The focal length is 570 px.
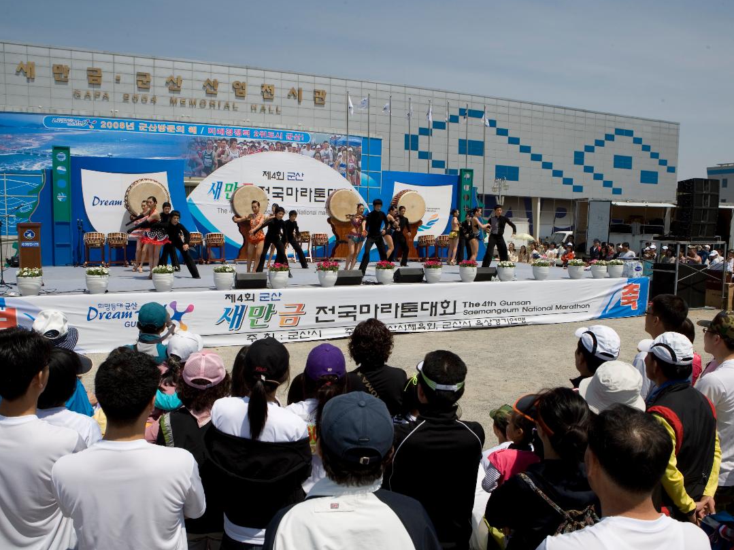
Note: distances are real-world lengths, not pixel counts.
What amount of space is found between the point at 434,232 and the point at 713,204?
7.79 metres

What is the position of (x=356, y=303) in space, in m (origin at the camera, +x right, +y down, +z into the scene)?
(-0.19, 0.52, 10.34)

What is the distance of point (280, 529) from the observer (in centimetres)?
160

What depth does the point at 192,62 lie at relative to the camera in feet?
108

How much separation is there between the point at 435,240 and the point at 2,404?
625 inches

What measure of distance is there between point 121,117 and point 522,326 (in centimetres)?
2319

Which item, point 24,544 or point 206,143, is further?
point 206,143

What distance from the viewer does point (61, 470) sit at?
1980 mm

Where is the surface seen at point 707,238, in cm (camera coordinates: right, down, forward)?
(888, -94, 1478)

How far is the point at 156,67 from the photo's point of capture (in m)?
32.0

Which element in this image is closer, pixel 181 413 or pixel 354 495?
pixel 354 495

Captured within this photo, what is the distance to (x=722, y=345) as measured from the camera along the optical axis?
351cm

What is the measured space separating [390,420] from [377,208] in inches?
468

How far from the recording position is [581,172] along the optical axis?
4616 cm

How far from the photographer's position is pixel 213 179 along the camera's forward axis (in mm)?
15734

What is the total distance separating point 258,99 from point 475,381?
31010 millimetres

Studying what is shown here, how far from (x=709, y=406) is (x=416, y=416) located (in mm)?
1572

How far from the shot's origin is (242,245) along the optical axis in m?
15.9

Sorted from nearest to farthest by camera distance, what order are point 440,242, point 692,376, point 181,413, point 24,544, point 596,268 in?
point 24,544 < point 181,413 < point 692,376 < point 596,268 < point 440,242

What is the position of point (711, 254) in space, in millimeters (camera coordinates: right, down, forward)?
(11960, -708, 19670)

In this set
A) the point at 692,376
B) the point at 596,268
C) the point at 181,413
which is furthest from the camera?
the point at 596,268

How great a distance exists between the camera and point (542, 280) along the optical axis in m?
12.1

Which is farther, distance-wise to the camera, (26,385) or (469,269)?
(469,269)
